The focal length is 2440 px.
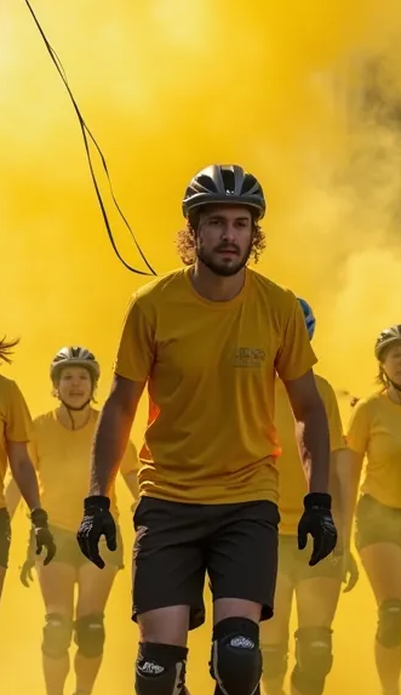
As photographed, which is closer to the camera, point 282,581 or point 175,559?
point 175,559

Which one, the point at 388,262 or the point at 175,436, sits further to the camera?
the point at 388,262

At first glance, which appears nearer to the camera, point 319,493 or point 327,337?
point 319,493

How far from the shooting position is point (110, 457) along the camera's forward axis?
716 centimetres

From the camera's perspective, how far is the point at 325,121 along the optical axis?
15.0m

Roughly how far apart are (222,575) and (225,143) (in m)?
8.05

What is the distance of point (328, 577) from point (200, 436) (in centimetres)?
301

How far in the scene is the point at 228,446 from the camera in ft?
23.0

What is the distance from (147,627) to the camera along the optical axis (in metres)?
6.97

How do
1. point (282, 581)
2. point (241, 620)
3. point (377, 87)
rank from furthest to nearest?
1. point (377, 87)
2. point (282, 581)
3. point (241, 620)

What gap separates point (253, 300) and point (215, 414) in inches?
14.2

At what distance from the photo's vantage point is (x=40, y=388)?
14387 mm

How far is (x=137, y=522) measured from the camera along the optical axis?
7091 millimetres

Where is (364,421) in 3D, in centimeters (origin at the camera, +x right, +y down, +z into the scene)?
(75, 34, 1115)

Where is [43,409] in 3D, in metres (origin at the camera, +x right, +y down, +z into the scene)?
(-0.92, 0.36, 14.22)

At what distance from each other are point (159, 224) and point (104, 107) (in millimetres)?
826

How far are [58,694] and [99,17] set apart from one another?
538cm

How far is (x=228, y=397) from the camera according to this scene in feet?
23.1

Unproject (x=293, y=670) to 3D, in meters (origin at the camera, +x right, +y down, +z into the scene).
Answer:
(0.38, 1.31, 9.97)

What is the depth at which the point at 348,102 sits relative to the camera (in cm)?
1615

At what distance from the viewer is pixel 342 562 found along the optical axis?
32.8 feet

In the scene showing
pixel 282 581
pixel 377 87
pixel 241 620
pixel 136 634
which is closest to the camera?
pixel 241 620

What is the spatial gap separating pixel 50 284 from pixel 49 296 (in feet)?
0.26
